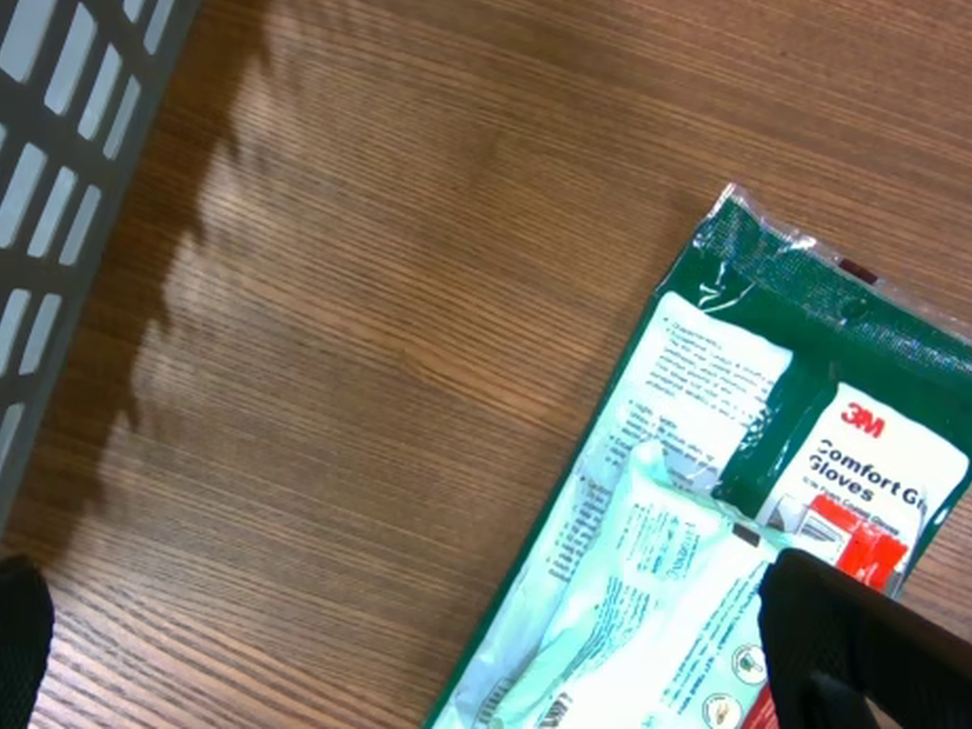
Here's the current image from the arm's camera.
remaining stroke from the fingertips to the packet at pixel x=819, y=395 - 0.149 meters.
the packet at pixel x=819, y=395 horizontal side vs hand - Right.
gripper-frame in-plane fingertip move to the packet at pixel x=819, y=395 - 0.154 meters to the right, 0.053 meters down.
